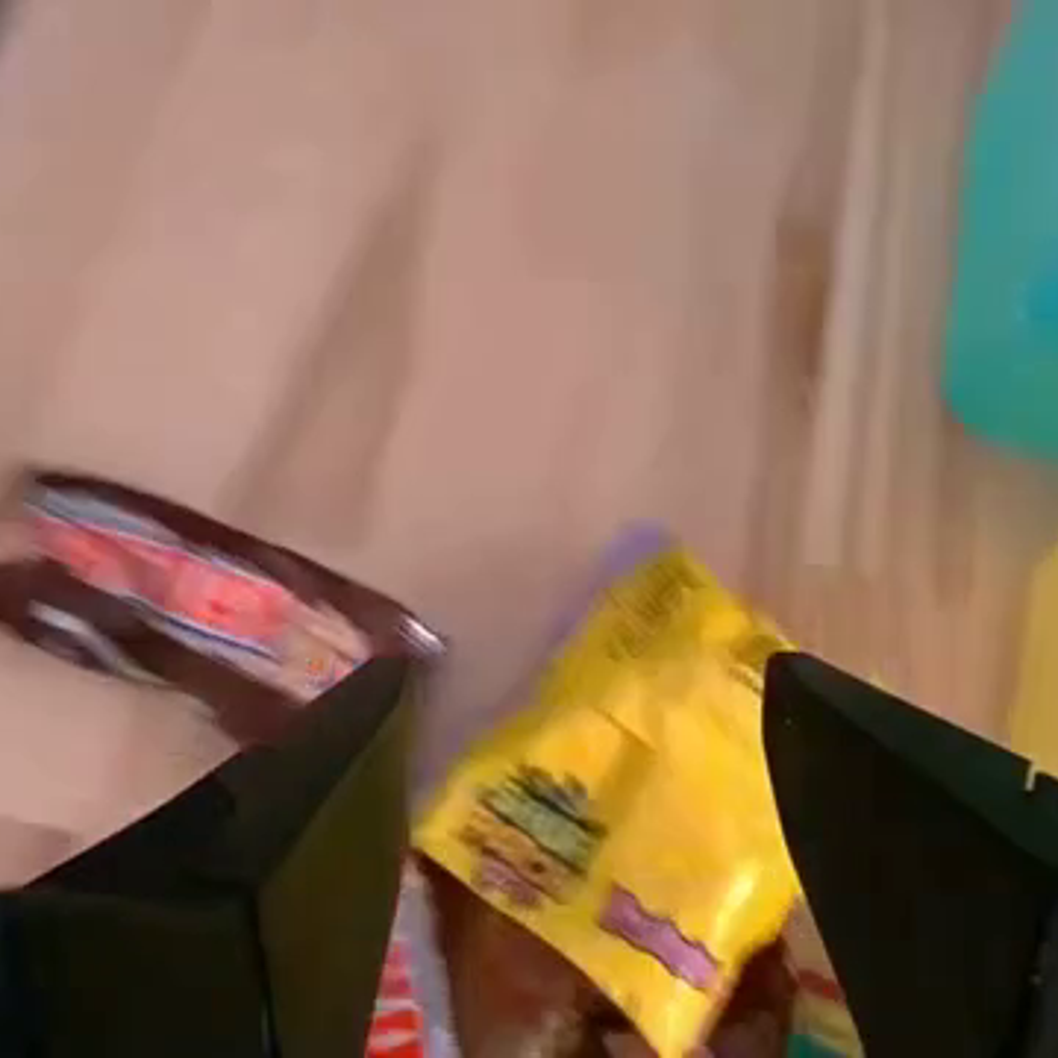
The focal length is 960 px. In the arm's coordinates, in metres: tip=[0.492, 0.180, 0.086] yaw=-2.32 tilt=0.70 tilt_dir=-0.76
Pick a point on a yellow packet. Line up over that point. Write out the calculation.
Yellow packet: at (612, 794)
Where the gripper would land: (567, 751)
Gap right in the image ≈ 0.007 m
Gap up in the image ≈ -0.008 m
Image right, in the arm's axes = (cos(yaw), sin(yaw)) = (cos(-2.32), sin(-2.32)) = (-0.681, -0.732)
Image up, in the arm's axes = (-sin(yaw), cos(yaw)) = (0.732, -0.681)
Move = gap right · image right + gap up · image up = 0.007 · (-0.681, -0.732) + (-0.008) · (0.732, -0.681) = (-0.011, 0.000) m
New position = tip + move = (0.492, 0.180) + (-0.011, 0.000) = (0.481, 0.180) m
Length of the move = √((-0.011)² + 0.000²) = 0.011 m
Lined up to begin with (within 0.02 m)? 0.011 < 0.02, so yes
